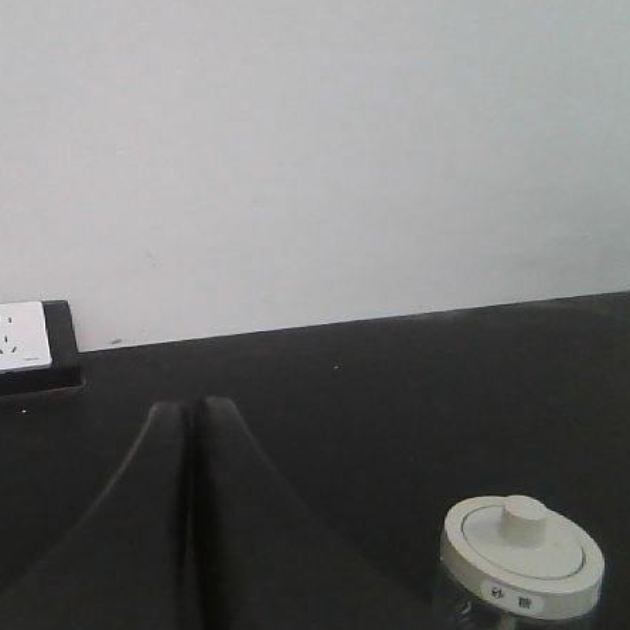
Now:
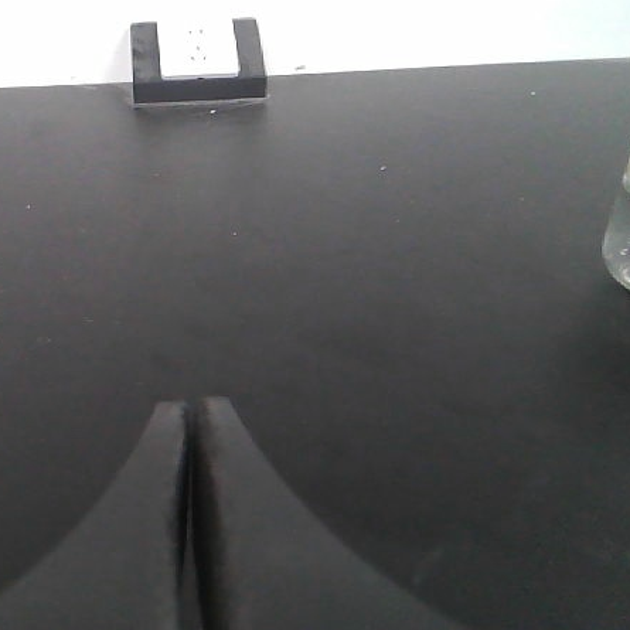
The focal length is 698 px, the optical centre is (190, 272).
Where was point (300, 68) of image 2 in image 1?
[116, 342]
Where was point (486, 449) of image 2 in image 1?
out of view
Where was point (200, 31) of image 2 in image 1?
[8, 320]
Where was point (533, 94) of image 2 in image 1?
[335, 367]
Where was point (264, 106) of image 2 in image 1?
[79, 397]
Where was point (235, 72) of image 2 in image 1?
[48, 363]
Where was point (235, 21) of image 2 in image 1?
[45, 305]
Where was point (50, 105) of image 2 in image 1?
out of view
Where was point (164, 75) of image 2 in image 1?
out of view
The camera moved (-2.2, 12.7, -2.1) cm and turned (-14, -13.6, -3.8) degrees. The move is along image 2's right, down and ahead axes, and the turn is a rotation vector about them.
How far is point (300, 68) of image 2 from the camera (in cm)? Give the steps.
Same point in image 1: (116, 342)
Lens distortion: small
Without the rotation = (116, 342) rotated by (14, 13.6, 3.8) degrees = (284, 170)
Parallax in y = 170 - 68 = 102 px
Pixels from centre = 170 - 272 = -102 px
Depth = (focal length * move down - pixels from centre * move ahead) / parallax = (698 * 12.7 - (-102) * (-2.1)) / 102 = (8864.6 - 214.2) / 102 = 8650.4 / 102 = 84.8 cm
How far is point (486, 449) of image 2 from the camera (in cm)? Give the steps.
Same point in image 1: out of view, so can't triangulate
Estimated depth ~ 31.5 cm
